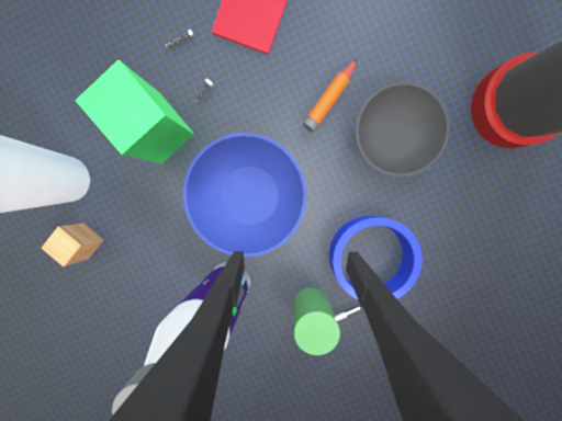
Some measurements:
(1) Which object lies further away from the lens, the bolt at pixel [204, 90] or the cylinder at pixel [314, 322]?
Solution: The bolt
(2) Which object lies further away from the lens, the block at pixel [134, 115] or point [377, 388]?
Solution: Point [377, 388]
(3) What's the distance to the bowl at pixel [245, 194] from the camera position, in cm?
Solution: 24.8 cm
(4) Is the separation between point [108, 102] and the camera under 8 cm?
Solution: No
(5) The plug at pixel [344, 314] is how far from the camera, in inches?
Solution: 9.9 in
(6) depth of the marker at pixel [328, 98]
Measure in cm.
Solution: 22.7 cm
